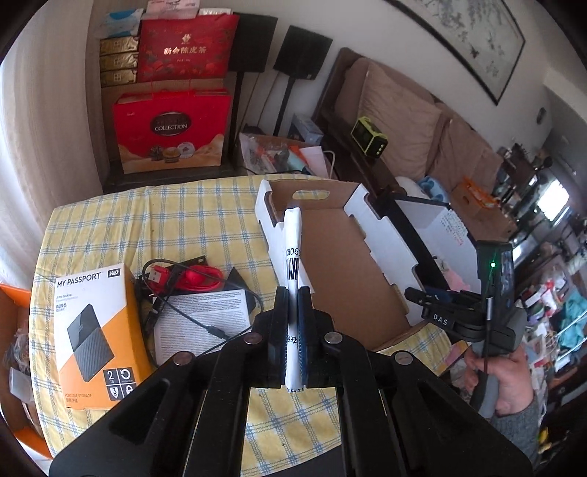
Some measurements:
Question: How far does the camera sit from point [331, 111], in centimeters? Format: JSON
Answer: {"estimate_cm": 98.1}

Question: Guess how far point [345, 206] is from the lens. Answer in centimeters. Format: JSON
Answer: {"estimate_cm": 40.7}

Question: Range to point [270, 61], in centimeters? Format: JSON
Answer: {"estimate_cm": 76.0}

